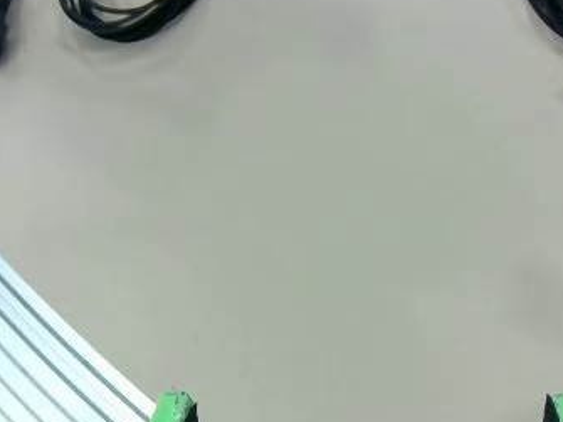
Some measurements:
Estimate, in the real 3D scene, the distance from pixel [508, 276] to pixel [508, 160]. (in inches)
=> roughly 3.3 inches
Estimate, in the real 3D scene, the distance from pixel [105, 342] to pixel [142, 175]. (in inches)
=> roughly 5.1 inches
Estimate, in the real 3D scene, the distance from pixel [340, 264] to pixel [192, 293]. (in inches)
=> roughly 4.3 inches
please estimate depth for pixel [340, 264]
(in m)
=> I'd say 0.424 metres.
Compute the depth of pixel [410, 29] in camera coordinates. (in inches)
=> It's roughly 17.3 inches from the lens.
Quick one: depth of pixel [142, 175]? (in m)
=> Looks like 0.460 metres.
